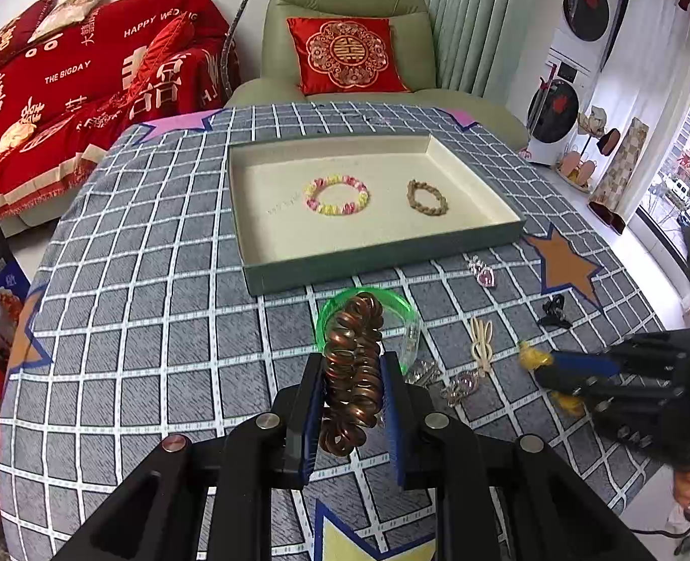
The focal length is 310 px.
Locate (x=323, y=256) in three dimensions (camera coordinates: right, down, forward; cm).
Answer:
(-1.6, -1.7, 22.4)

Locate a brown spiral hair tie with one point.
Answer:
[354, 366]

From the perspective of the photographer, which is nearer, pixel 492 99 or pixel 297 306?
pixel 297 306

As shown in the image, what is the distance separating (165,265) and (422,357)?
0.749ft

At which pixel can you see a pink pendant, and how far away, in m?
(484, 275), 0.268 m

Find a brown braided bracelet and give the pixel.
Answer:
[427,197]

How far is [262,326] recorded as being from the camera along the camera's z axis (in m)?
0.22

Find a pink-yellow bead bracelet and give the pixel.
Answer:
(336, 195)

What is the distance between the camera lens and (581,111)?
1506 mm

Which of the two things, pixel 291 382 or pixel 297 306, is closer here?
pixel 291 382

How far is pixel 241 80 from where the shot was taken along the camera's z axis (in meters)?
1.33

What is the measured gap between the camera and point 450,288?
10.22 inches

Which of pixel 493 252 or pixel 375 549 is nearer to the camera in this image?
pixel 375 549

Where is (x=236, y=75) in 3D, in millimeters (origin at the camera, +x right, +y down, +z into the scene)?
(-551, -1027, 1250)

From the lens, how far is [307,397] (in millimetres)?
85

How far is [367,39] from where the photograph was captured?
2.998 feet

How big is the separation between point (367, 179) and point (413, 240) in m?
0.14

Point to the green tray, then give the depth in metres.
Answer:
[381,260], 0.251 metres

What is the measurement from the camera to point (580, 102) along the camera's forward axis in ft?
4.69

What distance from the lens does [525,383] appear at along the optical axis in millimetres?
203

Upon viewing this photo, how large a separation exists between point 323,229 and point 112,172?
13.36 inches

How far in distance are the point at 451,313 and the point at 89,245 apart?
36.8 cm
